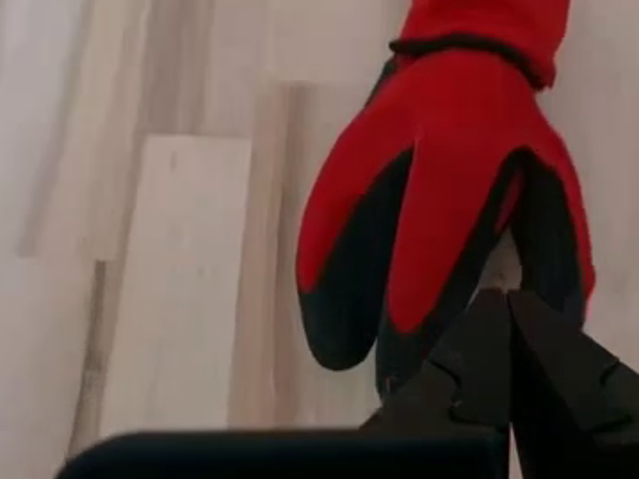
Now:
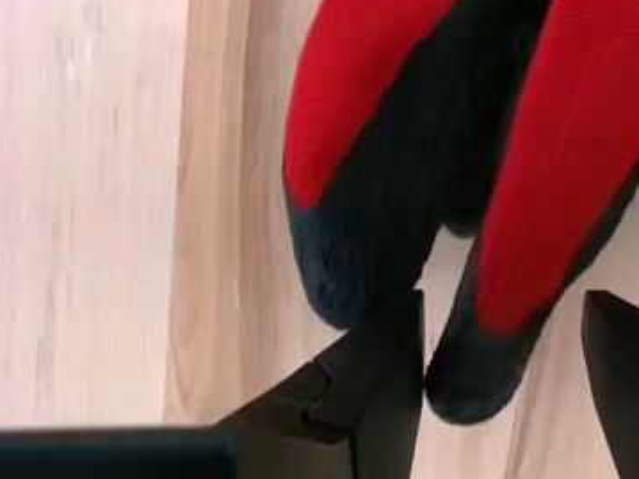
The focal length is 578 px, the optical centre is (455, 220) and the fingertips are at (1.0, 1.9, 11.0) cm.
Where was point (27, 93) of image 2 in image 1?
[153, 261]
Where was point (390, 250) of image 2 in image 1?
[354, 308]
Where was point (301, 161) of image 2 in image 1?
[309, 266]
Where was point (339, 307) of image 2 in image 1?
[331, 354]
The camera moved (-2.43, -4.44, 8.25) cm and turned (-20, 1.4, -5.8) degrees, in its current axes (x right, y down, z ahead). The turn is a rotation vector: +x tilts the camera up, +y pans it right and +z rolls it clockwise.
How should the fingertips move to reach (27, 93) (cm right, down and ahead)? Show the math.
In image 1: (153, 261)
Lens distortion: small
Corrected for the turn = (153, 261) rotated by (20, -1.4, 5.8) degrees = (128, 20)
Parallax in x = 128 − 27 = 101 px
Pixels from centre = 128 − 455 = -327 px
Depth = (focal length × move right − pixels from centre × move ahead) / parallax = (578 × (-2.43) − (-327) × 8.25) / 101 = (-1404.54 − (-2697.75)) / 101 = 1293.21 / 101 = 12.8 cm
Right of the camera ≈ -9.6 cm
Down from the camera ≈ -2.9 cm
Offset = (right, down, depth) − fingertips = (-9.6, -2.9, 12.8) − (1.0, 1.9, 11.0) = (-10.6, -4.8, 1.8) cm
Between the fingers? no
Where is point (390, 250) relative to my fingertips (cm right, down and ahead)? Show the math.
In image 1: (354, 308)
Lens distortion: small
Corrected for the turn = (354, 308) rotated by (20, -1.4, 5.8) degrees = (340, 93)
Parallax in y = 93 − 250 = -157 px
Pixels from centre = 93 − 220 = -127 px
Depth = (focal length × move down − pixels from centre × move ahead) / parallax = (578 × (-4.44) − (-127) × 8.25) / (-157) = (-2566.32 − (-1047.75)) / (-157) = -1518.57 / (-157) = 9.7 cm
Right of the camera = (x − centre x) × depth / focal length = (390 − 455) × 9.7 / 578 = -1.1 cm
Down from the camera = (y − centre y) × depth / focal length = (250 − 220) × 9.7 / 578 = 0.5 cm
Offset = (right, down, depth) − fingertips = (-1.1, 0.5, 9.7) − (1.0, 1.9, 11.0) = (-2.1, -1.4, -1.3) cm
Between the fingers? maybe
